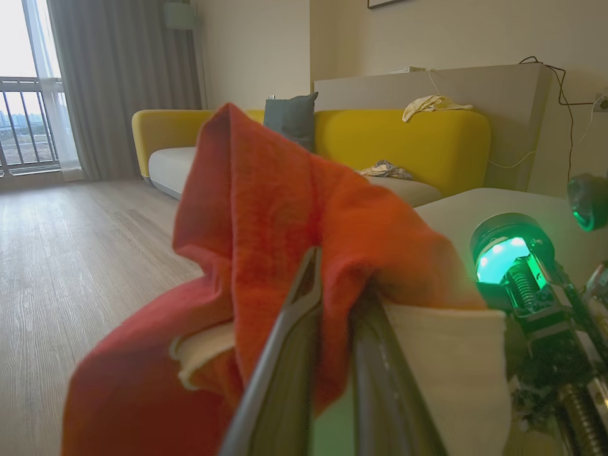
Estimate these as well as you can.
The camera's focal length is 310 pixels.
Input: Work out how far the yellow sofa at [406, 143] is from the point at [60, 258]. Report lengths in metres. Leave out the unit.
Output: 1.73
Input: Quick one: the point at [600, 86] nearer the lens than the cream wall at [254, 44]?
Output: yep
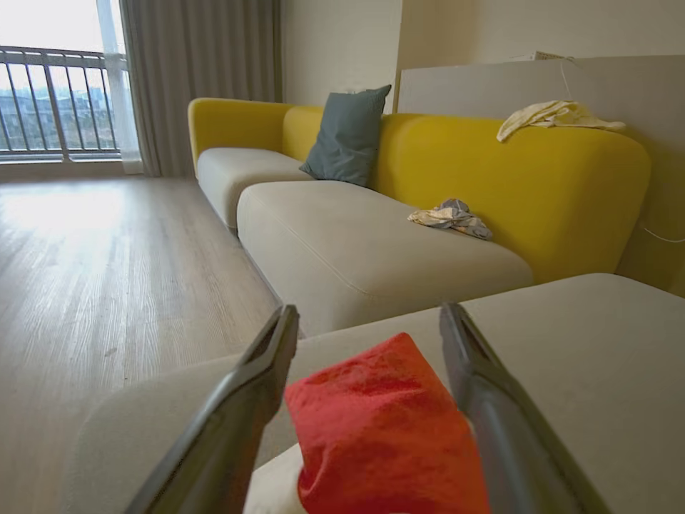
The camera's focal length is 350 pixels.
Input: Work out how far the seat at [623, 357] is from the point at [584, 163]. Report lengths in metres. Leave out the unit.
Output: 0.53
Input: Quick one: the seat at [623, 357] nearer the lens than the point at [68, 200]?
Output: yep
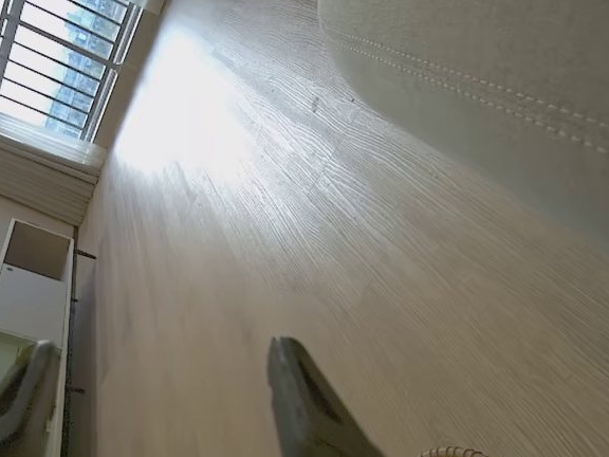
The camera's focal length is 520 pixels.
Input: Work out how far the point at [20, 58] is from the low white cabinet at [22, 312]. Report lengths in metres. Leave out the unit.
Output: 2.30
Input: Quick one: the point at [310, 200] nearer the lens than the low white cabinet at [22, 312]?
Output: yep
